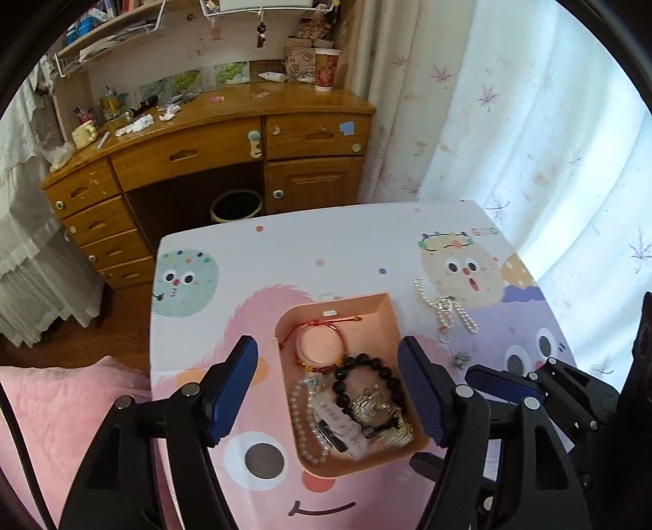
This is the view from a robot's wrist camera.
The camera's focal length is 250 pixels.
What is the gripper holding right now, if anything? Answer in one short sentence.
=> The gripper is not holding anything.
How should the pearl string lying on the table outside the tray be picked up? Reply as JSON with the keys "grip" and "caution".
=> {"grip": "pinch the strand gently and lift it slowly", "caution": "avoid pulling hard, as the string could snap"}
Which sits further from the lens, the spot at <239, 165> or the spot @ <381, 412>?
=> spot at <239, 165>
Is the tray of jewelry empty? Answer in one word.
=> No
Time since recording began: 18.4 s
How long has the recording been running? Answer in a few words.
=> 18.4 seconds
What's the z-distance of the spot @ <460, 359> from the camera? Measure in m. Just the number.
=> 0.283
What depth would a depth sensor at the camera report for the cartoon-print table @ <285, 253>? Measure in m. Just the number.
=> 0.358
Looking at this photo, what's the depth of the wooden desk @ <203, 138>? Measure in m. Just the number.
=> 0.569
